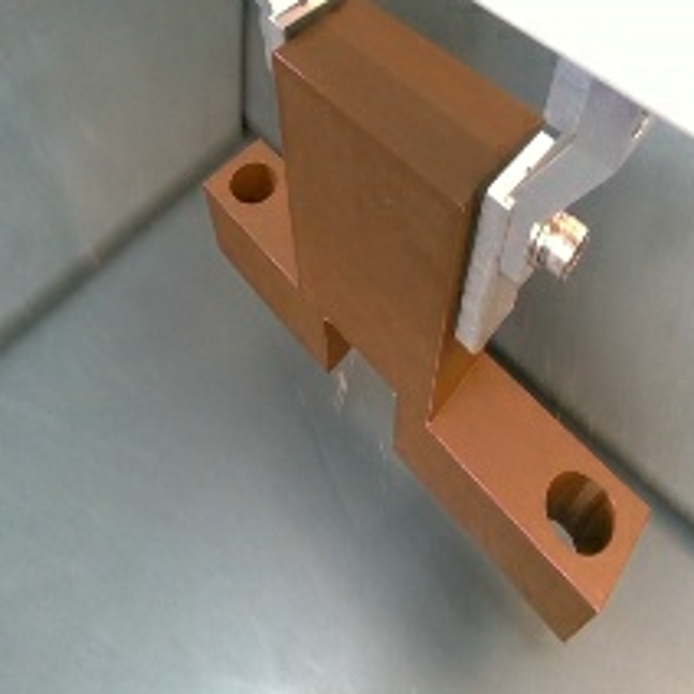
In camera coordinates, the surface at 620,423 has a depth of 21 cm.
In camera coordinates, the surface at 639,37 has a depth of 6 cm.
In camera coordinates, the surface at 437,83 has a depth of 13 cm.
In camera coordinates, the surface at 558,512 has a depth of 19 cm.
